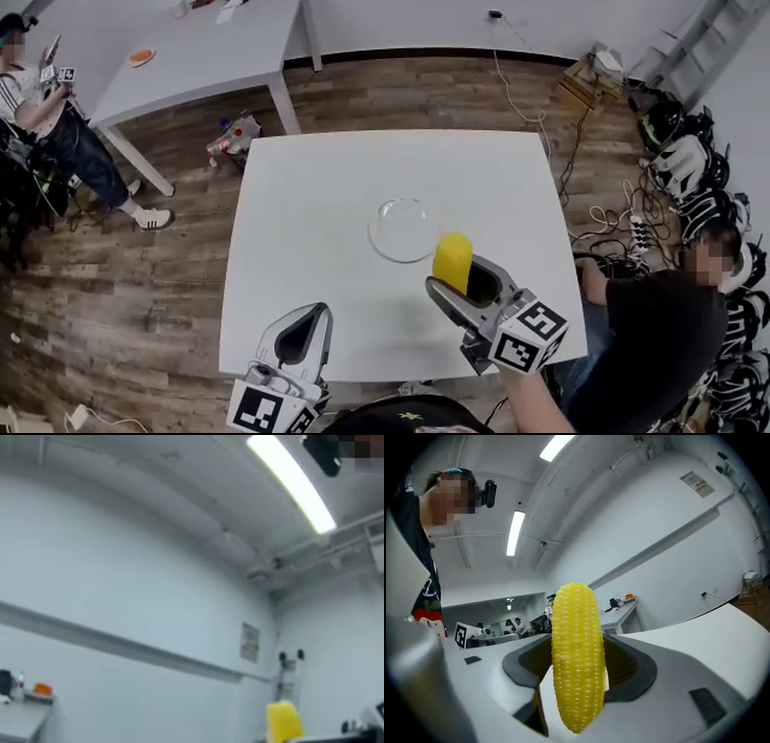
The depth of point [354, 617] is 2.31 m.
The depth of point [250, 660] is 2.72 m.
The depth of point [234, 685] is 2.44 m.
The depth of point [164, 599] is 2.22 m.
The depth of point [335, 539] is 2.49 m.
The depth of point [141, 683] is 1.77 m.
